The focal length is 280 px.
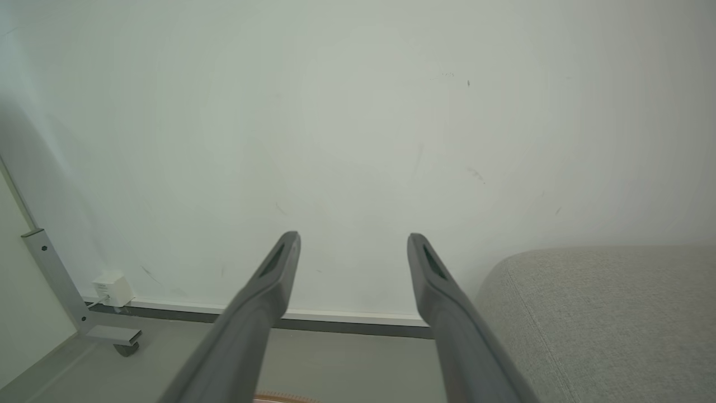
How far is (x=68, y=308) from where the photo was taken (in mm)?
696

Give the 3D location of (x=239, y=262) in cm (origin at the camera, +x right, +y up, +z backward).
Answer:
(-31.3, -10.4, -73.2)

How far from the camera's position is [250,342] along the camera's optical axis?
0.07 metres

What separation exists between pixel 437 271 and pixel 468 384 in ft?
0.12

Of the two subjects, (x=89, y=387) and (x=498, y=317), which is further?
(x=89, y=387)

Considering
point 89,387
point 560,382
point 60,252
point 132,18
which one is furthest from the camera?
point 60,252

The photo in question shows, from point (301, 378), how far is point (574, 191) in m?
0.71

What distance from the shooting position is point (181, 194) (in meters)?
0.68

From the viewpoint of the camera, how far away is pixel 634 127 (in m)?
0.44

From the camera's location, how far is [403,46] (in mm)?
466

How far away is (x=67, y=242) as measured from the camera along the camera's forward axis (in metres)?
0.83

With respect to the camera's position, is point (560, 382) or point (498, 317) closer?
point (560, 382)

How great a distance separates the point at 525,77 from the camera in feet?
1.48

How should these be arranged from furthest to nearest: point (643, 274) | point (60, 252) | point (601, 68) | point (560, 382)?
point (60, 252) → point (601, 68) → point (643, 274) → point (560, 382)

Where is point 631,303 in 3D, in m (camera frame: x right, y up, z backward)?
(0.308, -0.089, -0.286)

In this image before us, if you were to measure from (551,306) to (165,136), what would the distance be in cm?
79.9

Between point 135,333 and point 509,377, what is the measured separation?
948 mm

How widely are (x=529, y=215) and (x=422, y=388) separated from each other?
1.432ft

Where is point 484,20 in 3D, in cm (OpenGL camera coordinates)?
(20.9, 33.0, -42.9)

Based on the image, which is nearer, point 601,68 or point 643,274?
point 643,274

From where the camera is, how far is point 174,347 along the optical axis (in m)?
0.77

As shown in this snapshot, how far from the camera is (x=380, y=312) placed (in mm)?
718

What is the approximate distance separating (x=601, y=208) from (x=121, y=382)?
46.19 inches
